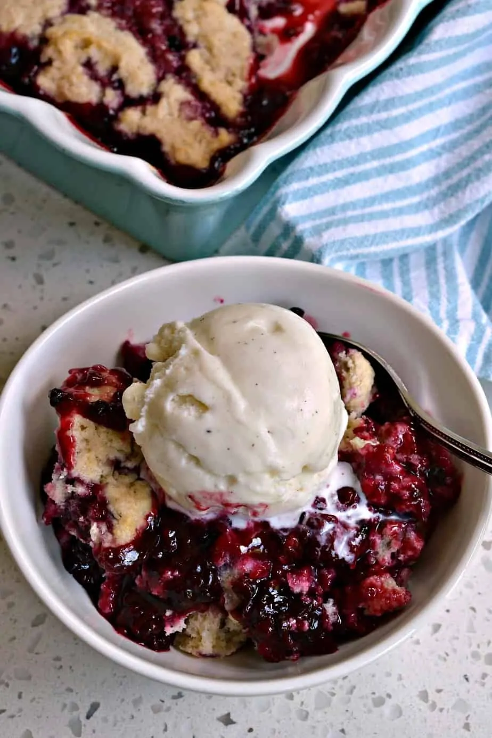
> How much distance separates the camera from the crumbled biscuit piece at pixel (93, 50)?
The depth of the crumbled biscuit piece at pixel (93, 50) is 417 millimeters.
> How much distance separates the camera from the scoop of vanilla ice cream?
The depth of the scoop of vanilla ice cream is 339 millimeters.
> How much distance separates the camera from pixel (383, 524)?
The depth of pixel (383, 524) is 364 millimeters.
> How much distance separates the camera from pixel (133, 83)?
The depth of pixel (133, 83) is 416 millimeters.
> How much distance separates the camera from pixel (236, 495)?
The depth of pixel (236, 495) is 346 millimeters.
